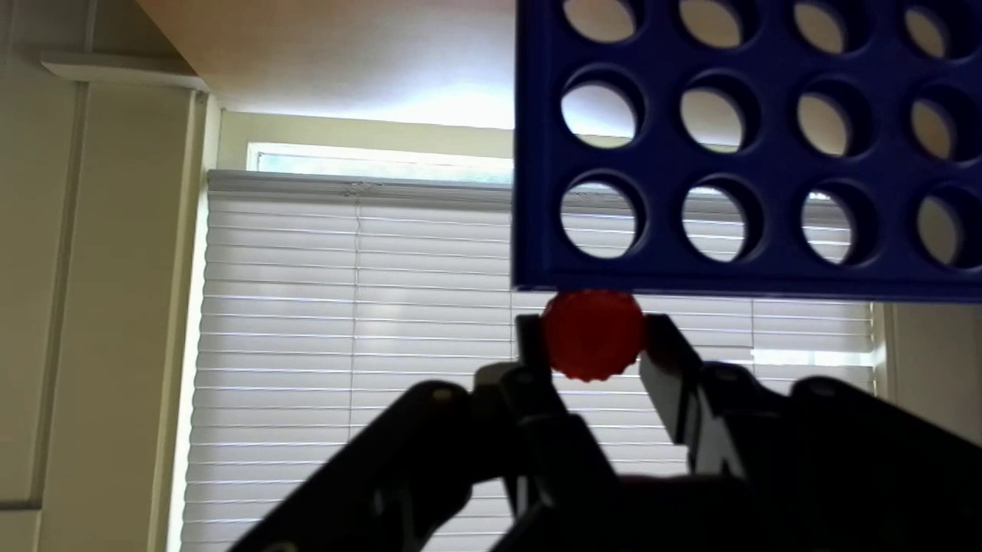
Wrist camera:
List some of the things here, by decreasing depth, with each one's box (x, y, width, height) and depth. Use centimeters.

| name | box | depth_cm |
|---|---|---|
| white window blind | [181, 172, 691, 380] | 68.3 |
| blue connect four board | [512, 0, 470, 302] | 16.9 |

